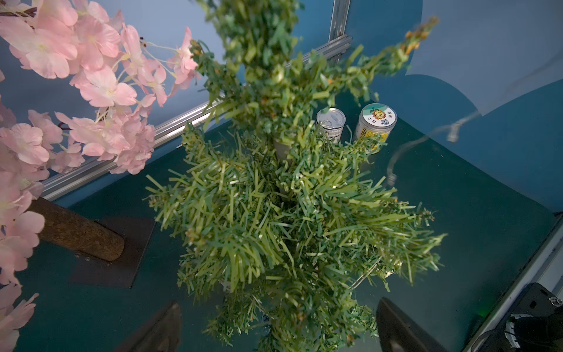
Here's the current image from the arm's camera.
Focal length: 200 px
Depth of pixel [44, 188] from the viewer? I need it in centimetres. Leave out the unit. 43.3
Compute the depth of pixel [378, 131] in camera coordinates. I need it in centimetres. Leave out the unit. 47.2
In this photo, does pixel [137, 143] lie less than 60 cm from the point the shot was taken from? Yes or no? yes
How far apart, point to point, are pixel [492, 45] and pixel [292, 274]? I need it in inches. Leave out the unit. 23.0
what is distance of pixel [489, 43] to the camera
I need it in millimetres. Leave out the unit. 392
